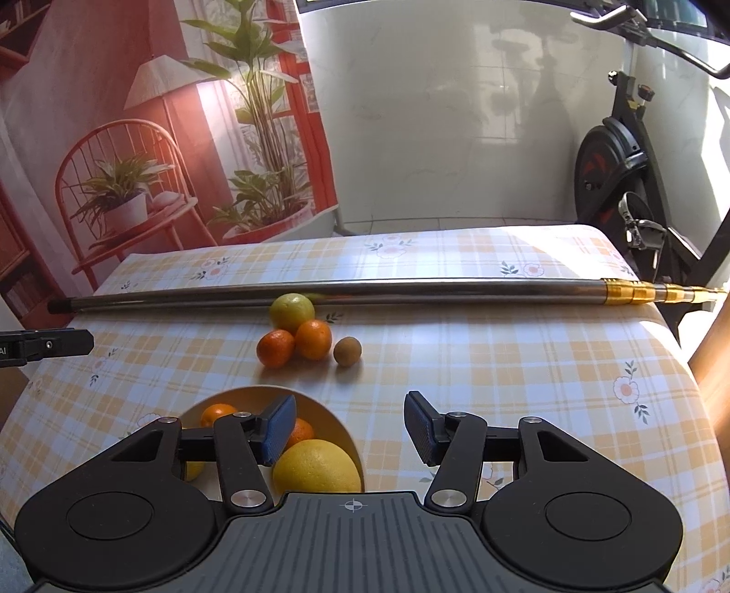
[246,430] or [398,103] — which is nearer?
[246,430]

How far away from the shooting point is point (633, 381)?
0.23 m

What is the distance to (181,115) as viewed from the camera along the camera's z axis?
0.76 m

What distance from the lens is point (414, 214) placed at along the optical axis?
1.42 m

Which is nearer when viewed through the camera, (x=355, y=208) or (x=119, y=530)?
(x=119, y=530)

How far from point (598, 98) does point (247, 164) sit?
1.35 meters

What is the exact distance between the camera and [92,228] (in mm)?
759

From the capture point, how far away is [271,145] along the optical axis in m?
0.97

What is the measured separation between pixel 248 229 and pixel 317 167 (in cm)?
32.3

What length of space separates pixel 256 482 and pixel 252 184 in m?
1.09

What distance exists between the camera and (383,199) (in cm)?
138.9

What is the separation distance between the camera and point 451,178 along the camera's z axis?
1.27m

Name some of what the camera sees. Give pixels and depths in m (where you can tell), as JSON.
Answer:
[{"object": "long steel pole", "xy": [342, 288], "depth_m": 0.362}, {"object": "green-yellow citrus", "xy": [292, 311], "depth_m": 0.335}, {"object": "small brown kiwi", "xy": [347, 351], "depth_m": 0.306}, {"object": "large yellow grapefruit", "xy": [316, 466], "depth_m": 0.195}, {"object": "beige bowl", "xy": [340, 426], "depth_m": 0.240}, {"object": "lemon", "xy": [194, 470]}]

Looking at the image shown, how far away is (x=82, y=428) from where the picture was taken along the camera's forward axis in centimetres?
30.4

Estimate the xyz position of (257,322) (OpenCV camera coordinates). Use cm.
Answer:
(-10.7, 0.4, 38.5)

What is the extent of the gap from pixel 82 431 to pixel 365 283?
0.39 metres

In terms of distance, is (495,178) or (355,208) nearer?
(495,178)

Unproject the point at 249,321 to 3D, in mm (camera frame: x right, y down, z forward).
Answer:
(-118, 3, 389)
